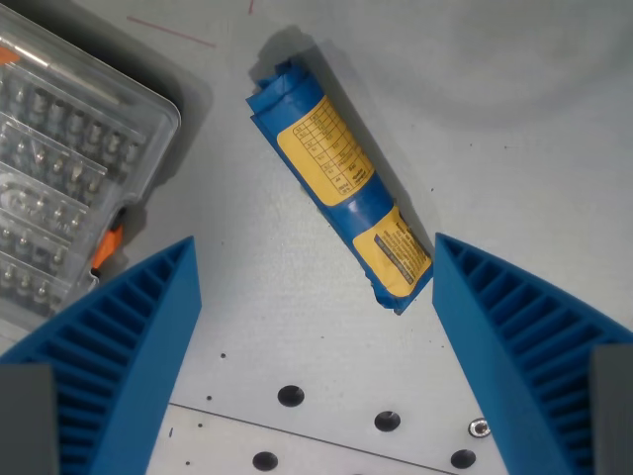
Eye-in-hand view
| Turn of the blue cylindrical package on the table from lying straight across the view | 57° |
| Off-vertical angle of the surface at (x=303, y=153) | 68° |
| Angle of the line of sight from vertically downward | 23° |
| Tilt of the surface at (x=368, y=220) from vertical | 88° |
